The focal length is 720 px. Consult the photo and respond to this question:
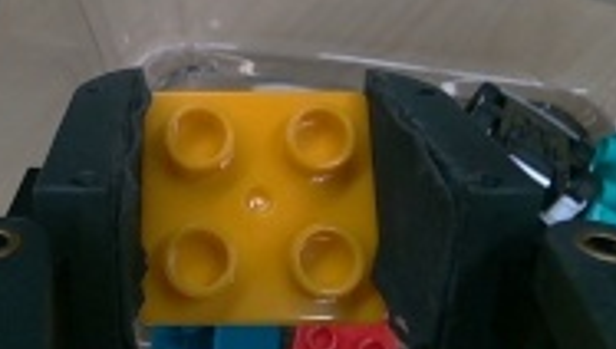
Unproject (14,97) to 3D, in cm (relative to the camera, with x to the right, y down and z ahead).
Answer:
(-8.1, -2.1, 18.8)

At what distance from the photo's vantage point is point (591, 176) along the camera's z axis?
24.6 cm

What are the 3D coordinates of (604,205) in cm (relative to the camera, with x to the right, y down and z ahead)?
(9.5, 0.9, 25.4)

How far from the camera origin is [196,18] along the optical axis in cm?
28.7

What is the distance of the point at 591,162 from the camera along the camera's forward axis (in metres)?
0.258

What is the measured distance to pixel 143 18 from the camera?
0.272 m

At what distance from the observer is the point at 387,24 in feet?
1.002

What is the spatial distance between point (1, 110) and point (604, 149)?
19.9 centimetres

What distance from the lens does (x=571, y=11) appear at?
0.314 meters

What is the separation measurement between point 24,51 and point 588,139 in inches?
8.24

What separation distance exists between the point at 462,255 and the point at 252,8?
22.6 cm

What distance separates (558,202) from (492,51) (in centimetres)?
9.9

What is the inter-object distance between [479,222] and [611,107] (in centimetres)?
24.9

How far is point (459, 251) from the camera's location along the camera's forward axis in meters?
0.076

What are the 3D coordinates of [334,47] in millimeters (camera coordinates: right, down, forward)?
(10, -53, 300)

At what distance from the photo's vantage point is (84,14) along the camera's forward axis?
0.235 metres

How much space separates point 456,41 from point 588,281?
0.818ft

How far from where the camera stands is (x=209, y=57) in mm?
293
